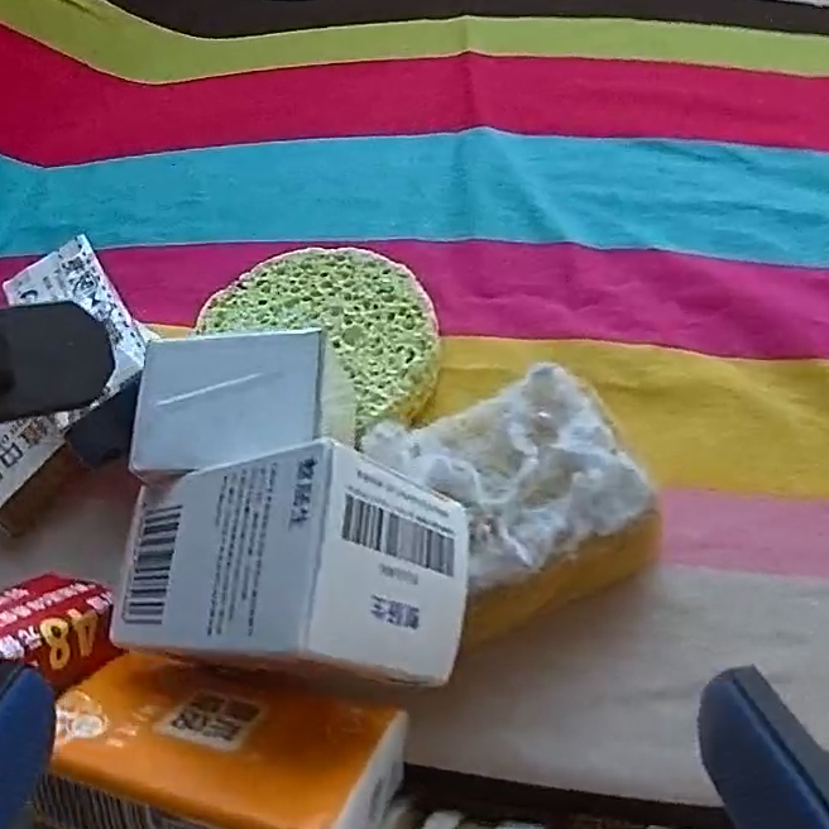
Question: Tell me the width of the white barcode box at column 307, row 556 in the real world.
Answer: 40 mm or so.

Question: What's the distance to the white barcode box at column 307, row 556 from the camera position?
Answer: Roughly 130 mm.

